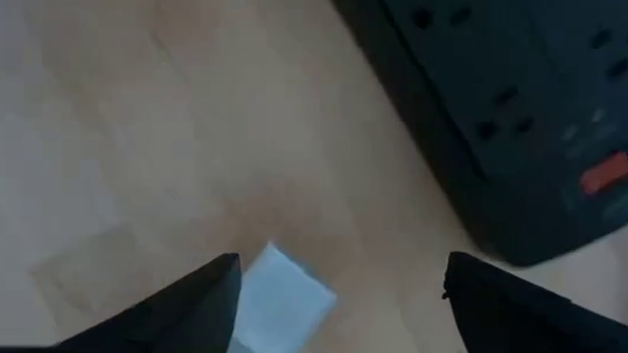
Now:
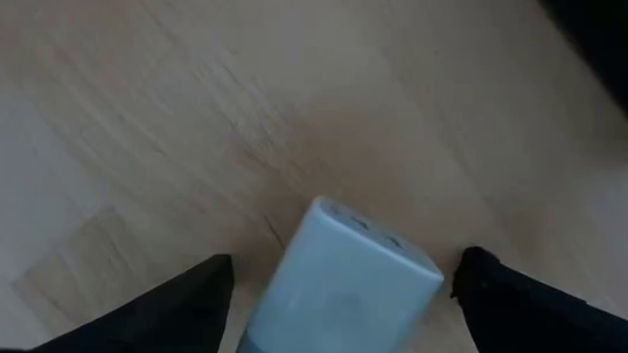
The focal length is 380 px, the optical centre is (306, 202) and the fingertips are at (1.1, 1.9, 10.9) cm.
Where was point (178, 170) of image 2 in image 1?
[178, 205]
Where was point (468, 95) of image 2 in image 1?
[368, 196]
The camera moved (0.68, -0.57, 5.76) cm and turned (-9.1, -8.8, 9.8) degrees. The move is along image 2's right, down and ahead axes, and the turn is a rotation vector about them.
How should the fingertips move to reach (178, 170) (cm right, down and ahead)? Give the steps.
Same point in image 1: (178, 205)
Lens distortion: small
Corrected for the turn = (178, 205) rotated by (9.1, 8.8, -9.8) degrees = (237, 162)
Disparity in x = 237 - 178 = 59 px
Pixels from centre = 237 - 306 = -69 px
Depth = (focal length × move right - pixels from centre × move ahead) / disparity = (380 × 0.68 - (-69) × 5.76) / 59 = (258.4 - (-397.44)) / 59 = 655.84 / 59 = 11.1 cm
Right of the camera = (x - centre x) × depth / focal length = (178 - 306) × 11.1 / 380 = -3.7 cm
Down from the camera = (y - centre y) × depth / focal length = (170 - 202) × 11.1 / 380 = -0.9 cm
Offset = (right, down, depth) - fingertips = (-3.7, -0.9, 11.1) - (1.1, 1.9, 10.9) = (-4.8, -2.8, 0.2) cm
Would closing now pinch that exact spot? no
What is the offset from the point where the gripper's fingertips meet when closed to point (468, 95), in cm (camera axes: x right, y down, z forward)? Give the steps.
Same point in image 1: (368, 196)
Lens distortion: small
Corrected for the turn = (368, 196) rotated by (9.1, 8.8, -9.8) degrees = (424, 117)
Disparity in x = 424 - 468 = -44 px
Pixels from centre = 424 - 306 = 118 px
Depth = (focal length × move right - pixels from centre × move ahead) / disparity = (380 × 0.68 - 118 × 5.76) / (-44) = (258.4 - 679.68) / (-44) = -421.28 / (-44) = 9.6 cm
Right of the camera = (x - centre x) × depth / focal length = (468 - 306) × 9.6 / 380 = 4.1 cm
Down from the camera = (y - centre y) × depth / focal length = (95 - 202) × 9.6 / 380 = -2.7 cm
Offset = (right, down, depth) - fingertips = (4.1, -2.7, 9.6) - (1.1, 1.9, 10.9) = (3.0, -4.6, -1.3) cm
Would closing now pinch that exact spot? no
